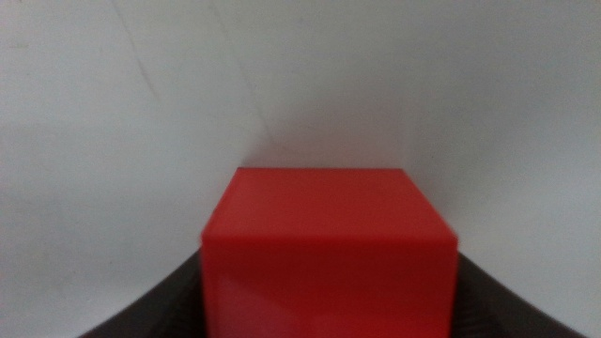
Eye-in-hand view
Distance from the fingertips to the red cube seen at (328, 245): 36 mm.
